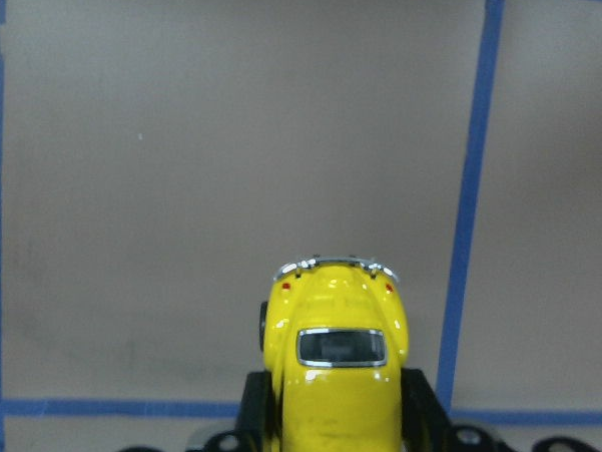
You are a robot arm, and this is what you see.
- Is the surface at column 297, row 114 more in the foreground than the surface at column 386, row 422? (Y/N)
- N
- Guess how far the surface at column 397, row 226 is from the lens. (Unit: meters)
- 0.243 m
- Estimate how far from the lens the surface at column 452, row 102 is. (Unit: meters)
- 0.237 m
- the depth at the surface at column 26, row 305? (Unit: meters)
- 0.231 m
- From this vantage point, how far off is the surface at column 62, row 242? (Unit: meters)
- 0.229 m
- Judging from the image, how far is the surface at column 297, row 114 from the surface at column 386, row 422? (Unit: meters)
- 0.151 m
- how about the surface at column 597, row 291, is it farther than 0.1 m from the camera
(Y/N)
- Y
